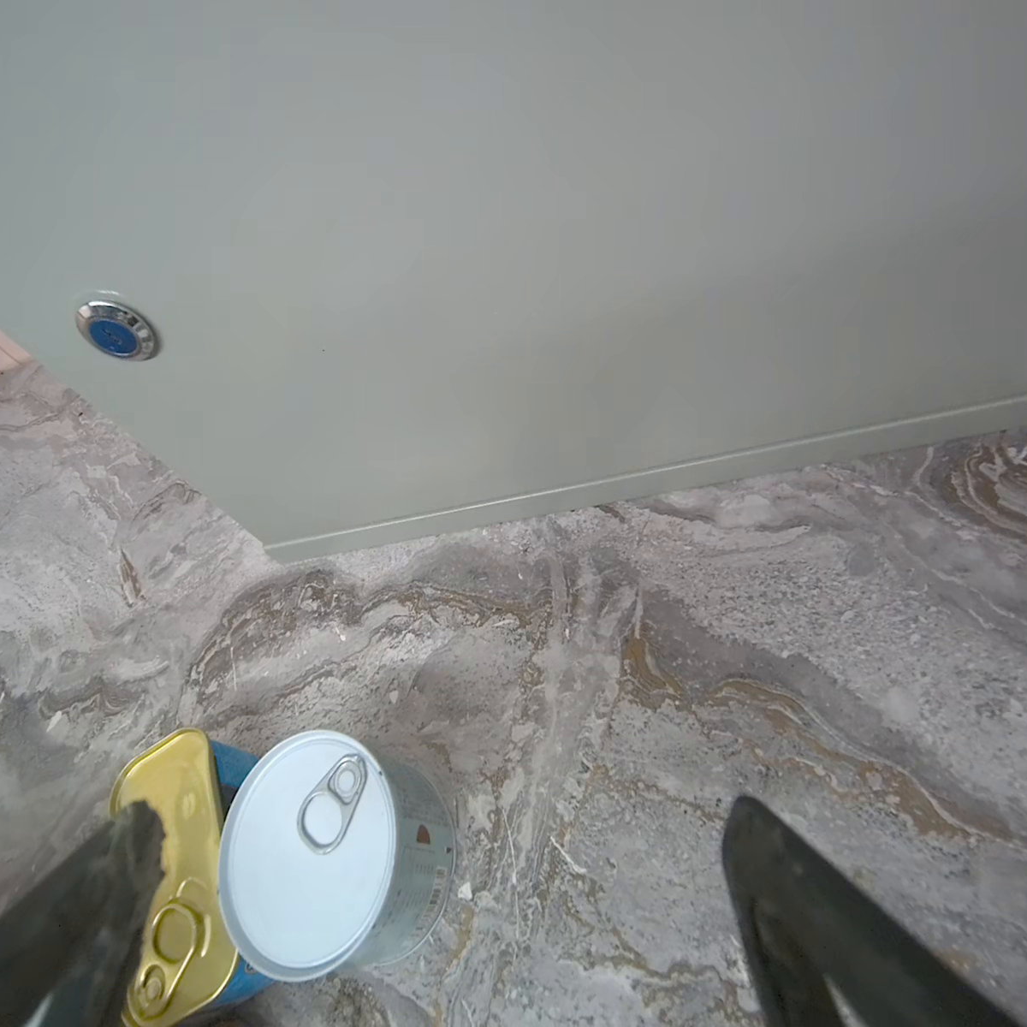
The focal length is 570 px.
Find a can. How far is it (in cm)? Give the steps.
Position in the image: (336, 846)
Edge pixels: (221, 855), (455, 855)
Size in the image = 455 − 221 = 234 px
Actual size ≈ 9.2 cm
Depth = focal length × actual size ÷ size in the image = 570 × 9.2 ÷ 234 = 22.4 cm
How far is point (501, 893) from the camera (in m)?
0.23
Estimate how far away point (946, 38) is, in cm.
13.6
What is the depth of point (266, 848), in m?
0.21
